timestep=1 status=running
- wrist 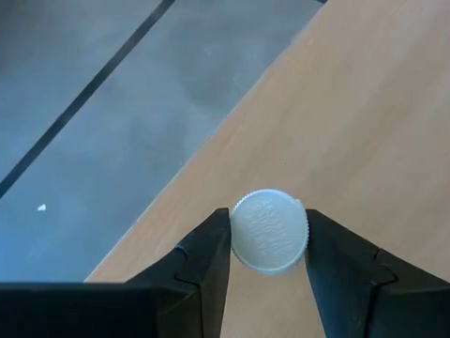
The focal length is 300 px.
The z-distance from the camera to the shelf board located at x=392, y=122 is 149 millimetres.
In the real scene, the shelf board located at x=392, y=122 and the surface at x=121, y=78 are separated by 1516 millimetres, point to point.
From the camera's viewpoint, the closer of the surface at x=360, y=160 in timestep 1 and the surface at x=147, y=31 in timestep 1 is the surface at x=360, y=160 in timestep 1.
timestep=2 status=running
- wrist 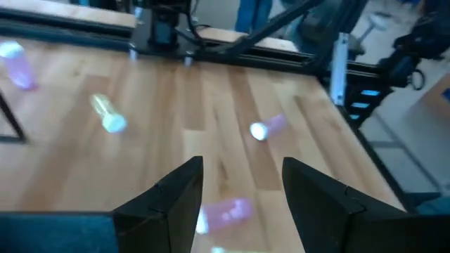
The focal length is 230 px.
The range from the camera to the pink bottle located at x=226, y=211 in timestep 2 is 253 millimetres.
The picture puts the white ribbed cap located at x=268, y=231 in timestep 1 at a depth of 94 millimetres.
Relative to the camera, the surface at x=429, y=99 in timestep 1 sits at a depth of 146 millimetres.
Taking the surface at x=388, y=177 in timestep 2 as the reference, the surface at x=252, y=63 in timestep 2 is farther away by 142 millimetres.
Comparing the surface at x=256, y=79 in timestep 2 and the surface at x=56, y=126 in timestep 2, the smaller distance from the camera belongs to the surface at x=56, y=126 in timestep 2.
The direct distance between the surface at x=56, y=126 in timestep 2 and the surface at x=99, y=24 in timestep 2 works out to 274 millimetres.
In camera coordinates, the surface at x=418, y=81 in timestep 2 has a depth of 593 millimetres.
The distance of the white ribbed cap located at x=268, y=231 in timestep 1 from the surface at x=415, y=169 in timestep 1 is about 91 millimetres.
